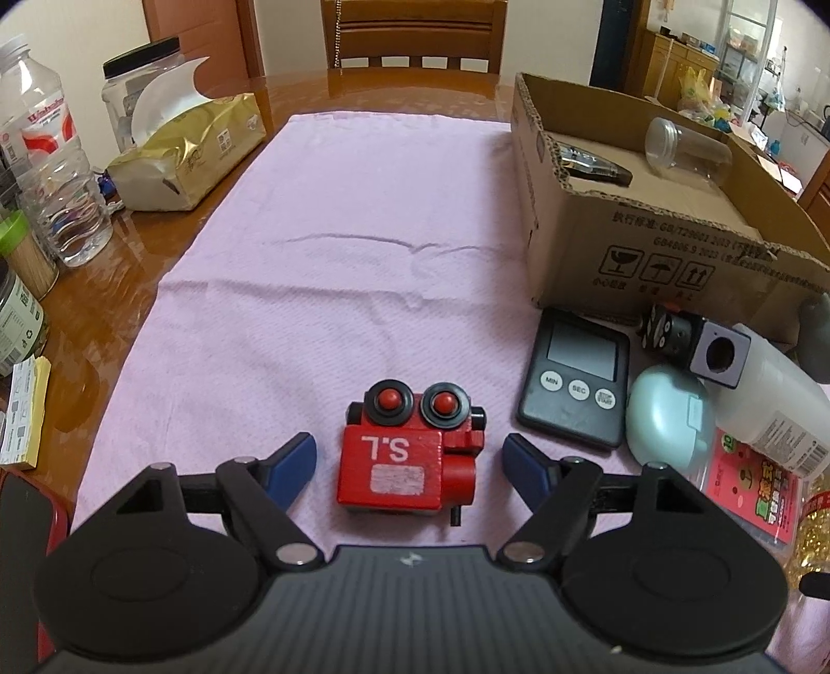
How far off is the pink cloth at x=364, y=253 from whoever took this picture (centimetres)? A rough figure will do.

23 cm from the camera.

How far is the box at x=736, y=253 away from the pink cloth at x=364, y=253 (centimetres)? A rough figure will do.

21 cm

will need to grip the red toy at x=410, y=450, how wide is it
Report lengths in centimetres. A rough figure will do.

5 cm

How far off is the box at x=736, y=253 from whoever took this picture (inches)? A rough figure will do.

Approximately 6 in.

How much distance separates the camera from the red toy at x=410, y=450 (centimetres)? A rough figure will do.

Roughly 13 cm.

